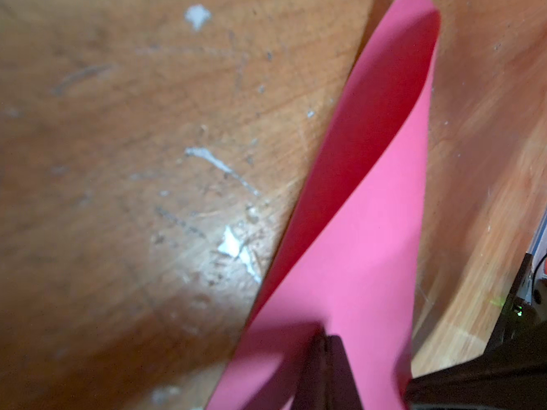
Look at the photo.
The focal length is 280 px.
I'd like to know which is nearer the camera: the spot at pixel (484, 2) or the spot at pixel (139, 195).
spot at pixel (139, 195)
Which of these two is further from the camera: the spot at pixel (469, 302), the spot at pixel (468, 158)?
spot at pixel (469, 302)
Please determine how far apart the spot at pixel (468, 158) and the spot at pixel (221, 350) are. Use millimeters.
166
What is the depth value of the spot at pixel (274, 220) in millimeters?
79
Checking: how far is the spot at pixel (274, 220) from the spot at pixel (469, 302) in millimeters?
217
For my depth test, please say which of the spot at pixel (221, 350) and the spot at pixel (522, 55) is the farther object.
spot at pixel (522, 55)
